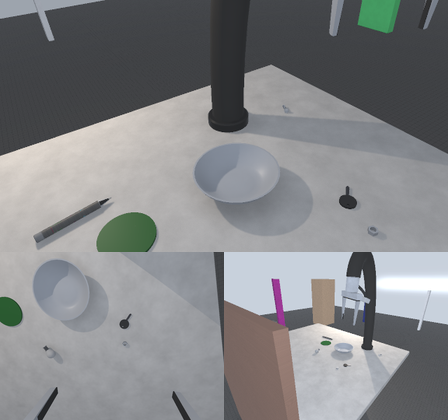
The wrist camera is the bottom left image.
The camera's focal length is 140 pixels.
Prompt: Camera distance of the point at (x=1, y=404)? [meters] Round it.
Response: 0.54 meters.

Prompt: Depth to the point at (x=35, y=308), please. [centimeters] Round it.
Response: 39 centimeters.

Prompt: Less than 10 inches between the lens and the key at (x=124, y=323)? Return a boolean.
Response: False

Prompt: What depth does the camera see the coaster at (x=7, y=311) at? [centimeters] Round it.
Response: 40 centimeters.

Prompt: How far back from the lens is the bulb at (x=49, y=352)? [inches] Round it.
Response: 16 inches.

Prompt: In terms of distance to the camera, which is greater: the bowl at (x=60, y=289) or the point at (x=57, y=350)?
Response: The point at (x=57, y=350).

